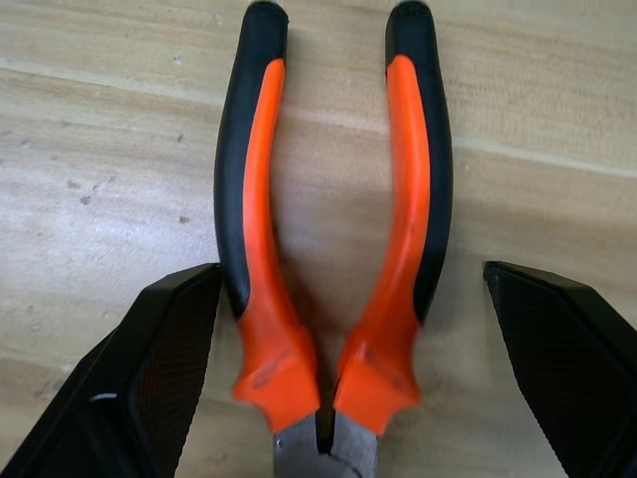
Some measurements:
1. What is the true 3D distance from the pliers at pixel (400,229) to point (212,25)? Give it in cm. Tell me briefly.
Approximately 8.1 cm.
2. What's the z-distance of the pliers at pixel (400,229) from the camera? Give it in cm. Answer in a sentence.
It's about 9.4 cm away.
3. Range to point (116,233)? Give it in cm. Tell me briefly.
About 10.8 cm.
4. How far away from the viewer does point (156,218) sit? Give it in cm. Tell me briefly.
About 10.8 cm.
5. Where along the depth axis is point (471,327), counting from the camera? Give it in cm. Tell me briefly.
Around 10.5 cm.
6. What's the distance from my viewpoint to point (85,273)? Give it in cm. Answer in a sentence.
It's about 10.7 cm away.
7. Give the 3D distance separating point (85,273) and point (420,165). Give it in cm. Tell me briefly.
Approximately 9.3 cm.
